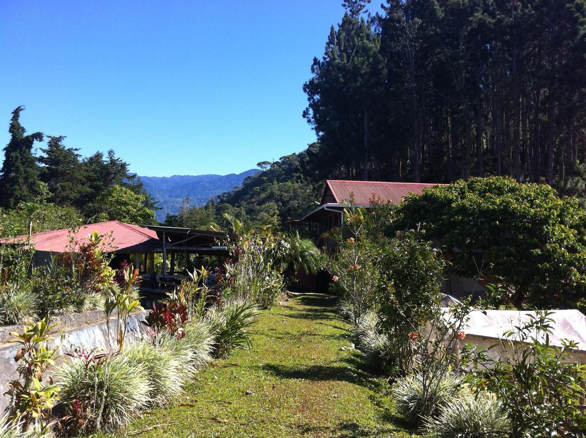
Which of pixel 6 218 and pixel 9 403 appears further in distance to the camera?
pixel 6 218

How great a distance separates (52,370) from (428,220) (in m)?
13.0

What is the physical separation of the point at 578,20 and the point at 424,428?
98.7ft

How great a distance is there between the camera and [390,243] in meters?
7.81

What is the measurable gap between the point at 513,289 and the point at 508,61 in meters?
23.4

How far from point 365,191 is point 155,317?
68.2ft

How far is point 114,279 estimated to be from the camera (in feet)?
34.9

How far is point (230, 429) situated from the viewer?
470 centimetres

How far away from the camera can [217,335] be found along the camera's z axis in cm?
758

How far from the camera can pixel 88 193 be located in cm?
4488

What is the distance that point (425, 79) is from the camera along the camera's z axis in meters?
38.8

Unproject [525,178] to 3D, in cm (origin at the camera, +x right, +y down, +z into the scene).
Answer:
(1747, -301, 3234)

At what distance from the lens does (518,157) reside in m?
29.2

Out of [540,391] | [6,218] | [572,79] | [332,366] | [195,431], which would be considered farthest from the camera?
[572,79]

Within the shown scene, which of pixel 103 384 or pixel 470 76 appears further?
pixel 470 76

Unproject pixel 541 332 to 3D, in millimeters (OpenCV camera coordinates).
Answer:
(4088, 1856, 7066)

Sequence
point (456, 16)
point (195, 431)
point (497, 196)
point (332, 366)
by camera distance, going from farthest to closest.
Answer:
point (456, 16)
point (497, 196)
point (332, 366)
point (195, 431)

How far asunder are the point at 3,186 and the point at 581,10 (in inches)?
1937

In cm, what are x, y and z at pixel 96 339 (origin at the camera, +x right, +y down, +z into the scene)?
(-278, 170, 607)

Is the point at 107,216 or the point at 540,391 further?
the point at 107,216

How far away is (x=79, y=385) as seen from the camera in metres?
4.57

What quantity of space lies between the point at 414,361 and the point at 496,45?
3453 cm

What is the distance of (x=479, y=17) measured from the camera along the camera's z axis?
1266 inches
